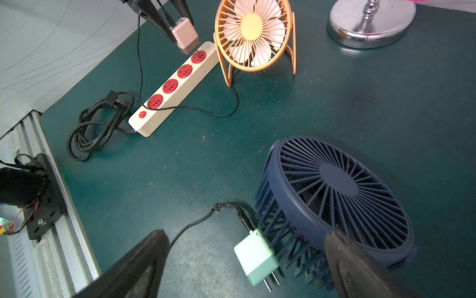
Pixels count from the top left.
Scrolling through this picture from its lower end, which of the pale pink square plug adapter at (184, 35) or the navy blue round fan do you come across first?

the navy blue round fan

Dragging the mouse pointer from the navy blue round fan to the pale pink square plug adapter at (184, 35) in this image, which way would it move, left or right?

left

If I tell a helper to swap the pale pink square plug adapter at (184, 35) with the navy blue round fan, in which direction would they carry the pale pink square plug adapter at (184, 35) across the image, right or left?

right

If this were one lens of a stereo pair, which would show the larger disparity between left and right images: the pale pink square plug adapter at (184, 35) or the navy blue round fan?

the navy blue round fan

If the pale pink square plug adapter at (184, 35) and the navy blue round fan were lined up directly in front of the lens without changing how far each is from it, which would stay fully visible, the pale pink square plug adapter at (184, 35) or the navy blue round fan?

the navy blue round fan

